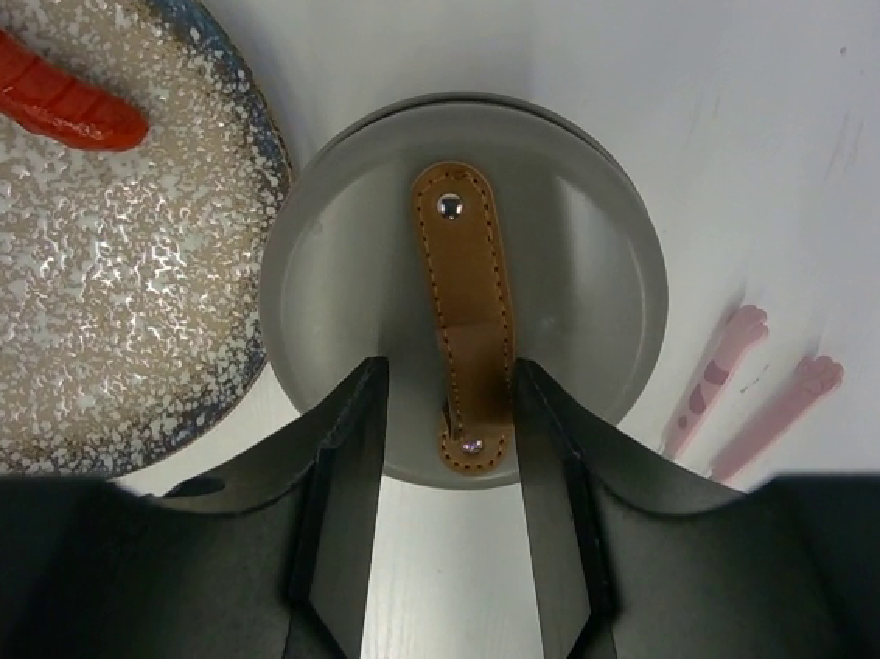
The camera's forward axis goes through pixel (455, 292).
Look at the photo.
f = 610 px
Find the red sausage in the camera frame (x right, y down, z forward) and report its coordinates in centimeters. (-17.8, -8.5, 24.4)
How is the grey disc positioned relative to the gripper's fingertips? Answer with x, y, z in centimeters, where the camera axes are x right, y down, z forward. (-2.5, -1.9, -0.2)
